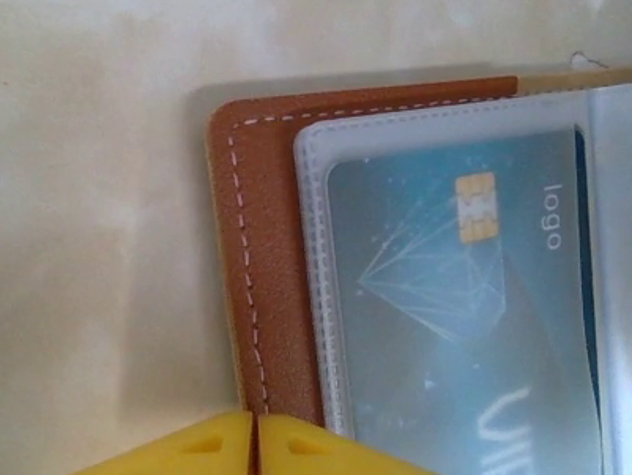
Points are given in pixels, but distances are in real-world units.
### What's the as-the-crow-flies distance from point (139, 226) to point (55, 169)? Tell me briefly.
~1.4 centimetres

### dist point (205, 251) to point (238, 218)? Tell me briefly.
roughly 0.8 centimetres

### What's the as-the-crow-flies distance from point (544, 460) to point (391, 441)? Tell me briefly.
Around 3.4 centimetres, point to point.

